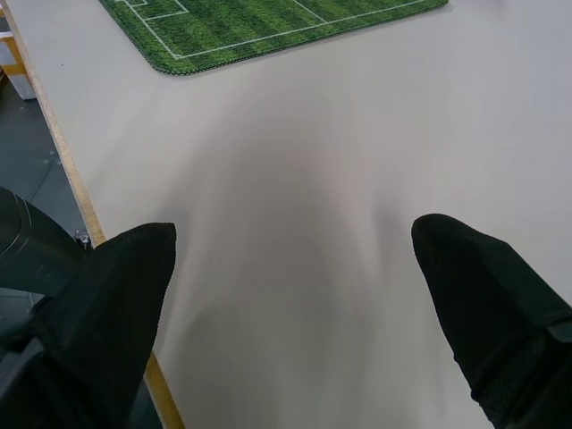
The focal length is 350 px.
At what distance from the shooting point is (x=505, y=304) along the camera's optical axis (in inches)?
2.50

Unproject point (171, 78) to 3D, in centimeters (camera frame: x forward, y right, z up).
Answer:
(20.1, -6.3, 7.8)

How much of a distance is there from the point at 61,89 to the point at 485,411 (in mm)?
218

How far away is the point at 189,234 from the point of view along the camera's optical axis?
13.7 cm

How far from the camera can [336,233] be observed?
0.143 meters

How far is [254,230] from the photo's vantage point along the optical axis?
0.463ft

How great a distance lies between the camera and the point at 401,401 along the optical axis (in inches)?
4.22

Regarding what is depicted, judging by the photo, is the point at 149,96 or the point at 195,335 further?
the point at 149,96

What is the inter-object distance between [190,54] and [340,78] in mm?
93

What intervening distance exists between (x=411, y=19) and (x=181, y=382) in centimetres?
29.6

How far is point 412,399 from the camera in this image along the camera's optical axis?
109 mm

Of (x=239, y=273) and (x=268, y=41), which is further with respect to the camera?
(x=268, y=41)

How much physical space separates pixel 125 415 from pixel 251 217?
0.087m

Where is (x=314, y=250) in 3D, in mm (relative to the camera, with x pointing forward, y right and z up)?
(136, 13, -14)

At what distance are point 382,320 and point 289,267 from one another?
37mm

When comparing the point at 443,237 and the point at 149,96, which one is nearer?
the point at 443,237

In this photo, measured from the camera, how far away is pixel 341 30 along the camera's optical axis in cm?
25.2

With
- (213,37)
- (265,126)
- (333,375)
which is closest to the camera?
(333,375)

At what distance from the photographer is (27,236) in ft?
1.272

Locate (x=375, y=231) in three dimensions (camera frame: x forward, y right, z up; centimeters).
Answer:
(14.6, 3.9, -0.7)

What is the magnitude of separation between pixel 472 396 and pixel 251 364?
0.059m

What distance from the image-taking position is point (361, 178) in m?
0.162

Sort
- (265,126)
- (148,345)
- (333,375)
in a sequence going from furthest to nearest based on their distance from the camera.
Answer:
1. (265,126)
2. (333,375)
3. (148,345)
